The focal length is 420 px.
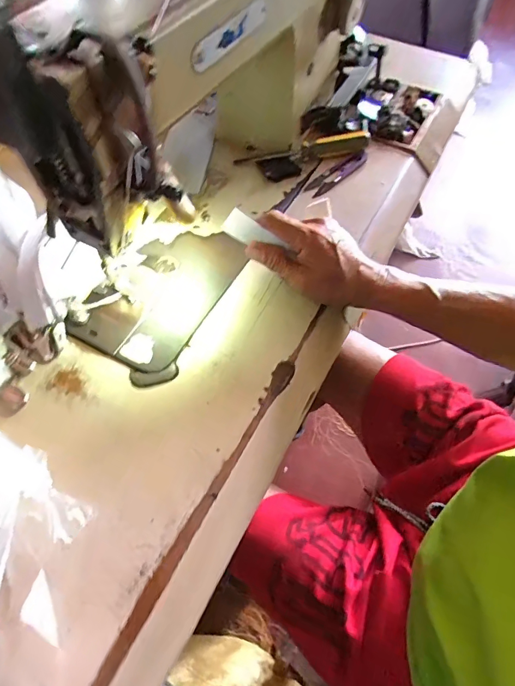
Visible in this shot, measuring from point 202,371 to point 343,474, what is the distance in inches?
32.76

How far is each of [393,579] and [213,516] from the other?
0.254 metres

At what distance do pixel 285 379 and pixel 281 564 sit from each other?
0.231 meters

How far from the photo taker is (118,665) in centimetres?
27.1

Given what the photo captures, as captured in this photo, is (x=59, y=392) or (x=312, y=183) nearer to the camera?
(x=59, y=392)

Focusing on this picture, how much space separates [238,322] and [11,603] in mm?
275

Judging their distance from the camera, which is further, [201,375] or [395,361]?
[395,361]

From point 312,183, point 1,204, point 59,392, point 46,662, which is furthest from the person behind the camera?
point 312,183

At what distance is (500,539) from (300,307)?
261mm

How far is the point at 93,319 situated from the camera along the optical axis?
1.322 feet

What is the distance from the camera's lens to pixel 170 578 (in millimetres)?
297

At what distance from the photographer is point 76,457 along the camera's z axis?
0.330m

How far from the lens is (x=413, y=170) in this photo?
1.777 feet

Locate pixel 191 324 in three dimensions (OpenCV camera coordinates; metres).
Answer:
(-0.065, -0.018, 0.405)

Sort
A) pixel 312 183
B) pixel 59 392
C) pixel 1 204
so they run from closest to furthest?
pixel 59 392 → pixel 1 204 → pixel 312 183

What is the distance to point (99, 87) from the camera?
0.244 meters

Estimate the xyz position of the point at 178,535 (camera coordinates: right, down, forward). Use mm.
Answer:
(-58, 142, 307)

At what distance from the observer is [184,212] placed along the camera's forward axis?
1.091ft

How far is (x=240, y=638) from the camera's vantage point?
0.877 m

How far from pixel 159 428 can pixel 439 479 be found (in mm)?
337

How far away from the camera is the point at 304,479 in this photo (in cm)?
109.1

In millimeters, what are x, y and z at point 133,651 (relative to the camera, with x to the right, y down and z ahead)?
(-83, 206, 277)

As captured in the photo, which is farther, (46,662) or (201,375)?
(201,375)
